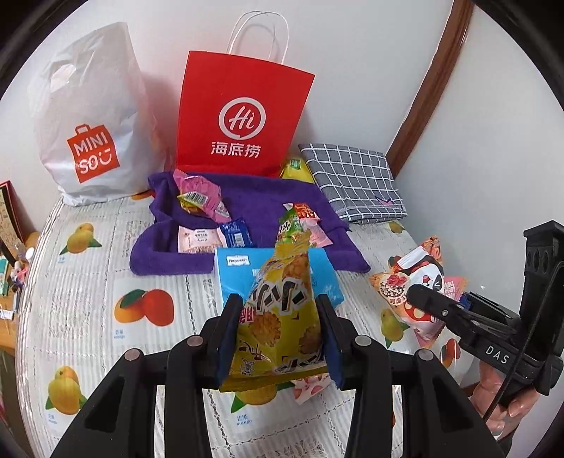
Compute the depth of point (376, 371) in camera coordinates. (in inches) Answer: 2.3
I'm trying to figure out if point (195, 202) or point (214, 172) is closer to the camera. Which? Answer: point (195, 202)
Compare the depth of point (189, 218) and point (398, 166). Which is farther? Answer: point (398, 166)
I need to know: is point (304, 313) over 2 inches from the camera? Answer: yes
